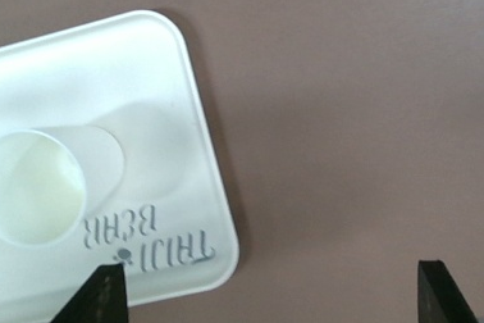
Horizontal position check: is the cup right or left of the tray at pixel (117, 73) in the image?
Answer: left
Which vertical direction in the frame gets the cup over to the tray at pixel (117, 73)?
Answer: up
